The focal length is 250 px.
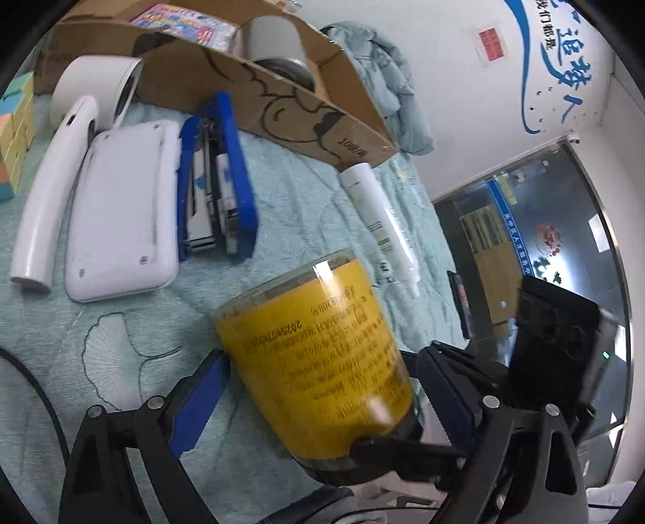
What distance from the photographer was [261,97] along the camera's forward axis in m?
0.165

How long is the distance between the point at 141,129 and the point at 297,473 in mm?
242

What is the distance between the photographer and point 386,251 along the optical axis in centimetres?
28.2

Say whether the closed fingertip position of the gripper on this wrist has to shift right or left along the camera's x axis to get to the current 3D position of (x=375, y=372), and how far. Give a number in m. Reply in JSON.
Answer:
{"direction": "right", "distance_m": 0.023}

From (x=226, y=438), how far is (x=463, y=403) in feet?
0.388

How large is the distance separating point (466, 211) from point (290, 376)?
2674mm

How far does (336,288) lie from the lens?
99 mm

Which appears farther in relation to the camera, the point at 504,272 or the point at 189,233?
the point at 504,272

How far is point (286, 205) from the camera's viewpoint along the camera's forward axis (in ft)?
0.663

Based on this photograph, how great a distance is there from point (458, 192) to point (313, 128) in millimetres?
2558

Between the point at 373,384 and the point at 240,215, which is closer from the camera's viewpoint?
the point at 373,384

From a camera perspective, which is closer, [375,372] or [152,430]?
[152,430]

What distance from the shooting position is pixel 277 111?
185mm

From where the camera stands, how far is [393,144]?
29.1 cm

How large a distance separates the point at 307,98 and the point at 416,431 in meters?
0.253

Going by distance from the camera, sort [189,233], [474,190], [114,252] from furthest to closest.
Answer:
[474,190]
[189,233]
[114,252]

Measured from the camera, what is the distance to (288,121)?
0.660 ft

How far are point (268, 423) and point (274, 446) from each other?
0.66 inches

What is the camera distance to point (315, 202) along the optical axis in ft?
0.769

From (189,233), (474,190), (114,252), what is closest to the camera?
(114,252)

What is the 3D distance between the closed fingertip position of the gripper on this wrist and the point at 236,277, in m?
0.067

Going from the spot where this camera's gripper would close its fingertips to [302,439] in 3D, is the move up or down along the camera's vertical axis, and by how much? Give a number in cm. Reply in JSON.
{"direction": "down", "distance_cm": 3.7}

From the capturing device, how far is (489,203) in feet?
6.556

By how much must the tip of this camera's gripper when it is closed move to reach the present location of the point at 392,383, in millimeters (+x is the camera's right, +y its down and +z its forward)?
(32, 11, -29)

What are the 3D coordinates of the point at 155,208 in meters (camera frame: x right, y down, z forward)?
(-0.085, -0.036, 0.102)

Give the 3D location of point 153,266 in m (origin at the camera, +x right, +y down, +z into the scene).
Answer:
(-0.076, -0.006, 0.093)

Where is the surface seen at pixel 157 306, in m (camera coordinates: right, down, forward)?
(-0.085, 0.014, 0.108)
